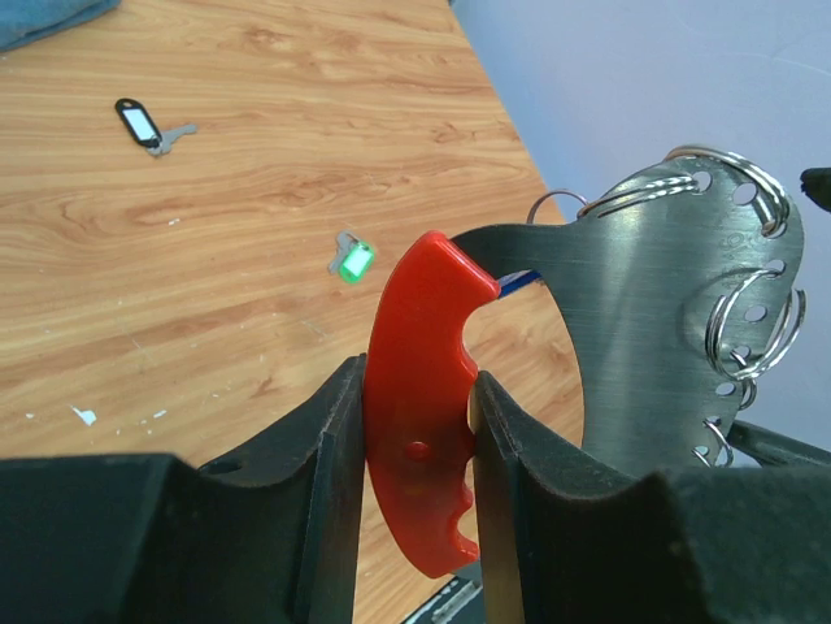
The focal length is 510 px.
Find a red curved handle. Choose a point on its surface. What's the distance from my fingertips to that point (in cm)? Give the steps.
Where the fingertips would meet: at (421, 379), depth ≈ 14.9 cm
Red curved handle: at (420, 377), depth ≈ 11.6 cm
Ahead = object depth − fingertip depth = 11.6 − 14.9 = -3.3 cm
Right of the fingertips ≈ 0.0 cm
Down from the fingertips ≈ -0.5 cm
Straight-line distance = √(ahead² + right² + down²) = √((-3.3)² + 0.0² + (-0.5)²) = 3.3 cm
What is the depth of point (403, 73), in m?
0.647
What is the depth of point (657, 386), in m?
0.113
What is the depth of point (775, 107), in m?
0.577
